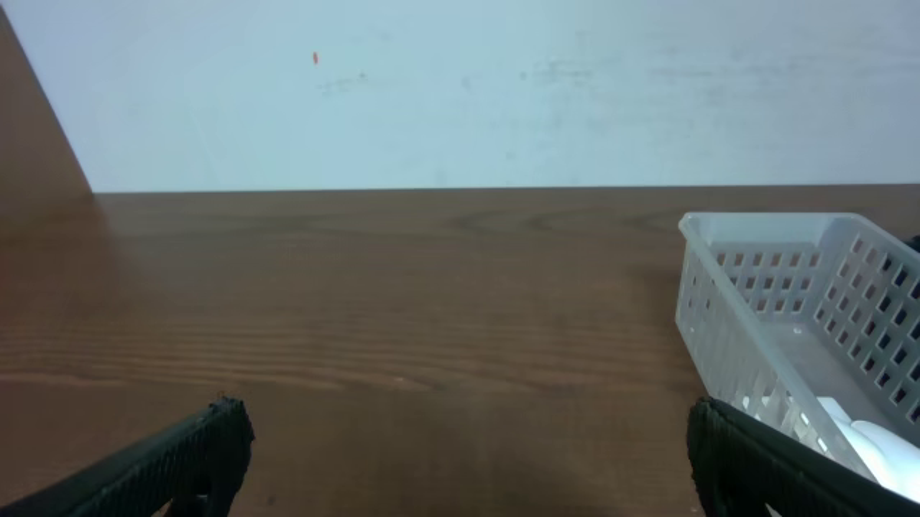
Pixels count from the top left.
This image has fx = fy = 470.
left shift needed to align gripper with the white basket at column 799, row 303? Return JSON.
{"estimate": false}

What's the approach-axis offset to the white basket from the fingertips (metres)? Return JSON.
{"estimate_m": 0.236}

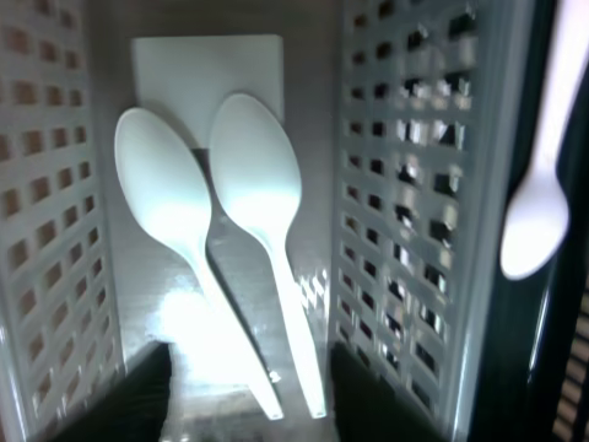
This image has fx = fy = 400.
left shift needed to align gripper with the white plastic spoon at column 539, row 216? Return JSON.
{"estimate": false}

What's the approach-axis offset to the white plastic spoon at column 539, row 216 from the fingertips (metres)? Return JSON.
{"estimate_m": 0.105}

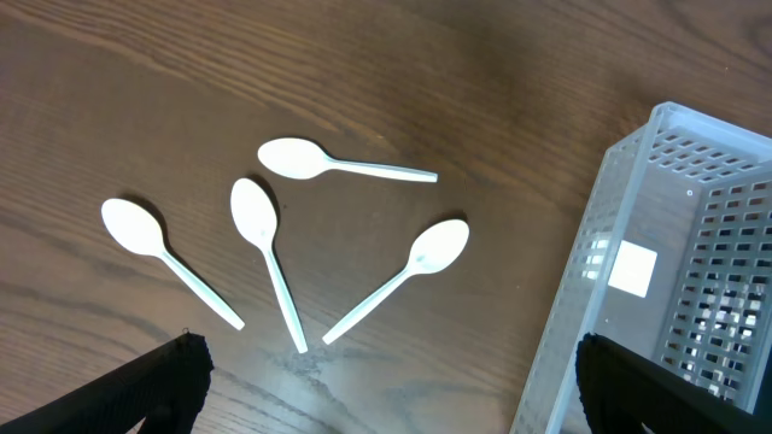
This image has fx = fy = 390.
left shift needed to align gripper with the white plastic spoon at column 253, row 210? Return JSON.
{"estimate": true}

What's the approach-axis offset to the white plastic spoon at column 253, row 210 from the fingertips (metres)? Return JSON.
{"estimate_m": 0.258}

